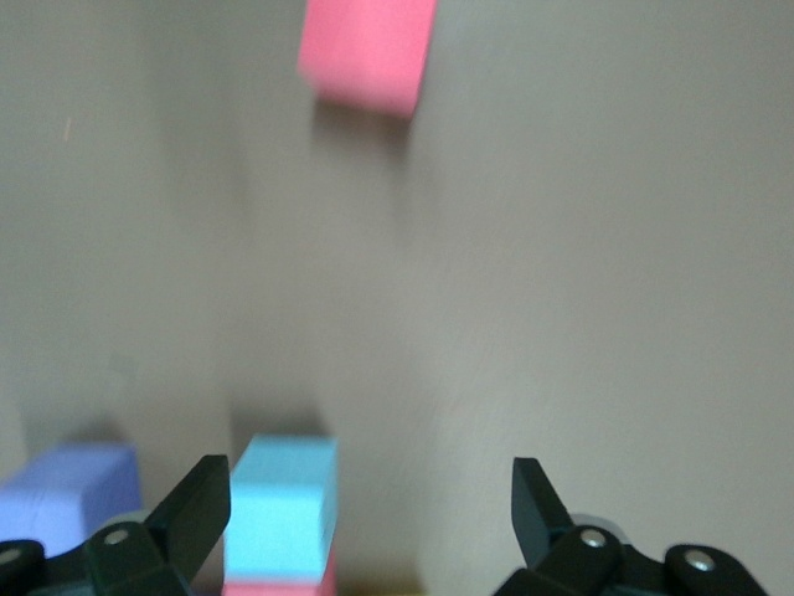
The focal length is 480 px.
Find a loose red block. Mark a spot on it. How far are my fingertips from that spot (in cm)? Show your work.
Where the fingertips would meet: at (370, 485), depth ≈ 16.4 cm
Loose red block: at (369, 50), depth ≈ 23.5 cm
Forward = object depth - fingertip depth = 23.5 - 16.4 = 7.1 cm
Right of the fingertips ≈ -0.5 cm
Down from the fingertips ≈ -18.7 cm
Straight-line distance = √(forward² + right² + down²) = √(7.1² + (-0.5)² + (-18.7)²) = 20.0 cm
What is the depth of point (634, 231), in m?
0.310
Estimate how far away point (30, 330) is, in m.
0.323
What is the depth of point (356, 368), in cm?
32.7
